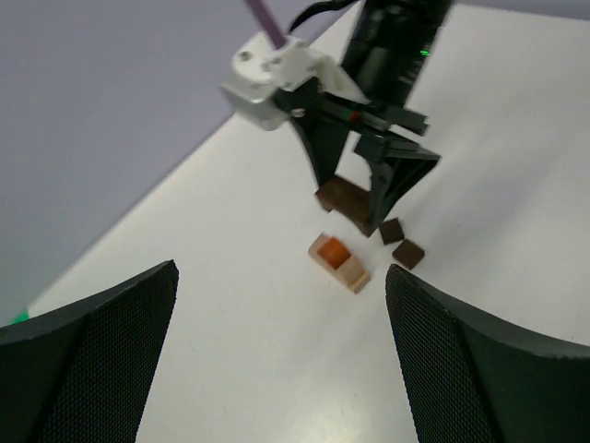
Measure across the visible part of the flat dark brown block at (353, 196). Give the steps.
Real span ~ 3.1 cm
Edge pixels: (342, 214), (360, 187)
Span in the image = sqrt((360 - 342)**2 + (214 - 187)**2) = 32 px
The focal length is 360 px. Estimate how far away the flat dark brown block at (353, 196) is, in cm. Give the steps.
Distance = focal length * real span / span in the image = 360 * 3.1 / 32 = 34.9 cm
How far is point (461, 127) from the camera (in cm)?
55.1
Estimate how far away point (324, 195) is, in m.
0.345
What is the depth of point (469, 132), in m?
0.541
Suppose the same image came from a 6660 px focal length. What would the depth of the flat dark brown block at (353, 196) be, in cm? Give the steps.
Distance = focal length * real span / span in the image = 6660 * 3.1 / 32 = 645.2 cm
